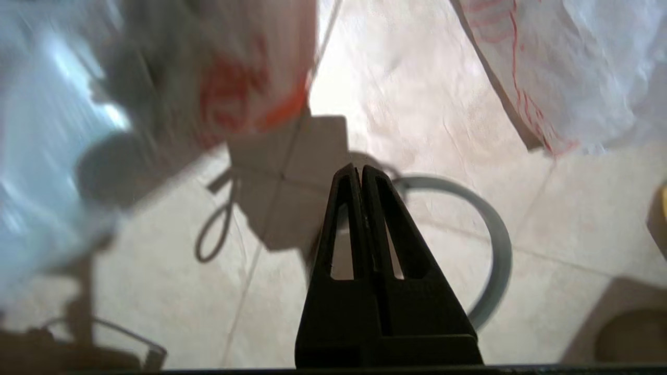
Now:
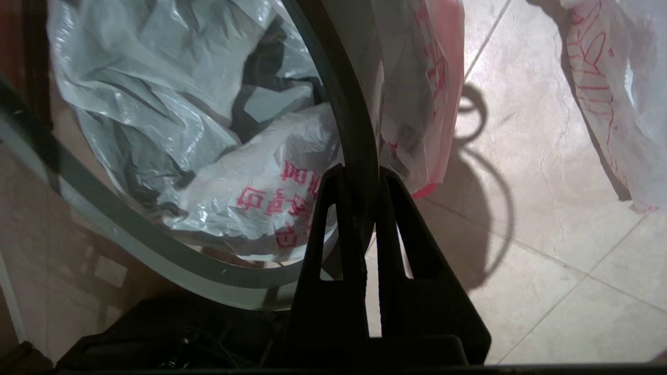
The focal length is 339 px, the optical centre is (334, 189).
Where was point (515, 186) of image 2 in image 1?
[419, 152]
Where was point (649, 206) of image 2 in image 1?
[570, 142]
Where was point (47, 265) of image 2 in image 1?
out of view
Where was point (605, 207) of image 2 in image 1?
[517, 161]
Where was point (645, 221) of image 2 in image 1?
[555, 170]
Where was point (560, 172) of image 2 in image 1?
[465, 126]
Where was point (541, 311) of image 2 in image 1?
[473, 302]
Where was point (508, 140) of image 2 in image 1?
[402, 92]
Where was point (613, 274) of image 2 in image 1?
[535, 239]
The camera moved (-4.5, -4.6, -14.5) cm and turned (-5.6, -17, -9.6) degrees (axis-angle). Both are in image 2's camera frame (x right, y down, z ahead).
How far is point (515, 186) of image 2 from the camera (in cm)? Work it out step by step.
Same point in image 1: (419, 152)
Lens distortion: small
With the camera's turn undone = (419, 152) rotated by (5.6, 17, 9.6) degrees = (549, 137)
Disparity in y = 137 − 186 = -49 px
Pixels from centre = 137 − 189 = -52 px
Depth = (focal length × move down − pixels from centre × move ahead) / disparity = (339 × (-4.6) − (-52) × (-14.5)) / (-49) = (-1559.4 − 754) / (-49) = -2313.4 / (-49) = 47.2 cm
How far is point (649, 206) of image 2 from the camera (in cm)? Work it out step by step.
Same point in image 1: (570, 142)
Lens distortion: small
With the camera's turn undone = (570, 142) rotated by (5.6, 17, 9.6) degrees = (782, 151)
Disparity in x = 782 − 649 = 133 px
Pixels from centre = 782 − 334 = 448 px
Depth = (focal length × move right − pixels from centre × move ahead) / disparity = (339 × (-4.5) − 448 × (-14.5)) / 133 = (-1525.5 − (-6496)) / 133 = 4970.5 / 133 = 37.4 cm
